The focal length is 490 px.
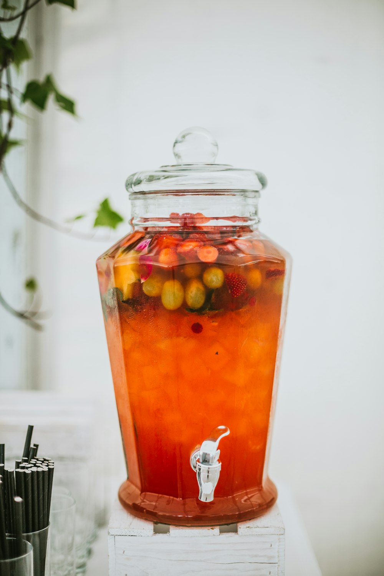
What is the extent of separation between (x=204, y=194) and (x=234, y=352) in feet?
0.72

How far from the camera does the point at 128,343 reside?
2.19 feet

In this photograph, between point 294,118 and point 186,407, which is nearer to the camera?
point 186,407

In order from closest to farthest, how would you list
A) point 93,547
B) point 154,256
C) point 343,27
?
point 154,256
point 93,547
point 343,27

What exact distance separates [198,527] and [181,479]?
0.21ft

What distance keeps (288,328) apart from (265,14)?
71cm

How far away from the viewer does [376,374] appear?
1150mm

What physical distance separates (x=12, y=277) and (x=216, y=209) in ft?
2.13

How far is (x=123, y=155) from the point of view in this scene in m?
1.13

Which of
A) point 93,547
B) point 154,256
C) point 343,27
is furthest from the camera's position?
point 343,27

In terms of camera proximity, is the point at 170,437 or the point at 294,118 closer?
the point at 170,437

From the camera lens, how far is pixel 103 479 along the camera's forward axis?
102 centimetres

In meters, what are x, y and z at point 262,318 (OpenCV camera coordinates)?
(0.10, 0.04, 0.66)

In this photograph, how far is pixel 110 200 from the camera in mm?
1148

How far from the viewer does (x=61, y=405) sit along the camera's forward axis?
3.18 feet

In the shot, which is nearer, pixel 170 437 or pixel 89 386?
pixel 170 437

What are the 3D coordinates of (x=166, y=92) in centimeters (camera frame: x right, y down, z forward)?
(-6, -45, 112)

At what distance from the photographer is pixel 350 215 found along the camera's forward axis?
112cm

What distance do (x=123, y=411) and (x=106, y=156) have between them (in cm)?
65

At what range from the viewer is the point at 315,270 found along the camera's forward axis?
44.9 inches

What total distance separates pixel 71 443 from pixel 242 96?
2.71 feet

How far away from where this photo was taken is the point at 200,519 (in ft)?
2.16

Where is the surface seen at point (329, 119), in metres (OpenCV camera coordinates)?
(0.31, -0.38, 1.10)
